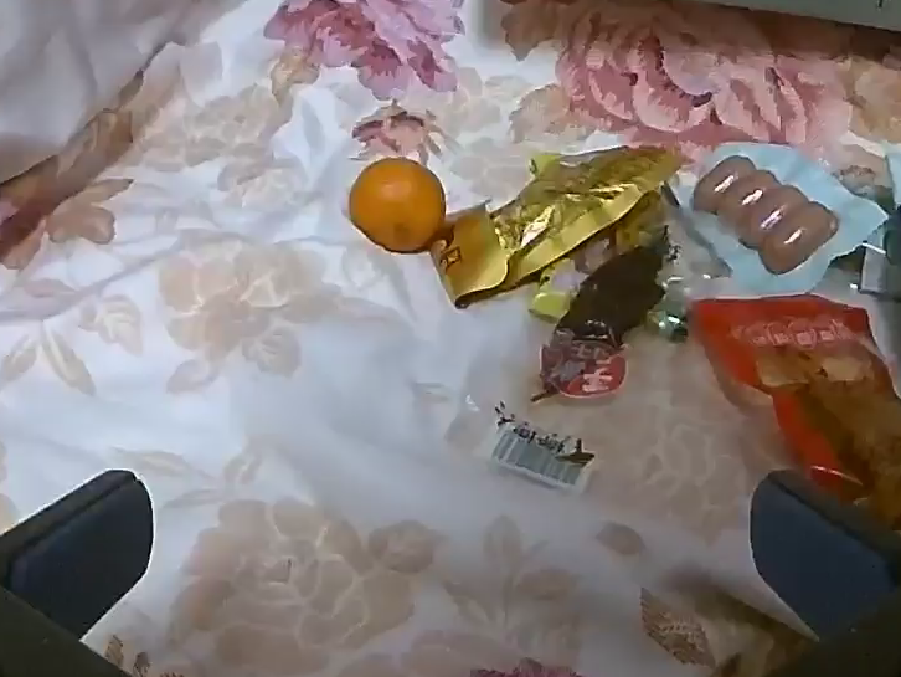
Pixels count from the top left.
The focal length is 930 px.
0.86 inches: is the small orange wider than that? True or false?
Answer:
true
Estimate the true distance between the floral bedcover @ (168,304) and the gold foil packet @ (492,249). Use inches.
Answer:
4.6
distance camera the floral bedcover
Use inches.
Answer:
12.1
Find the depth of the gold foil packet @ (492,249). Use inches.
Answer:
13.1
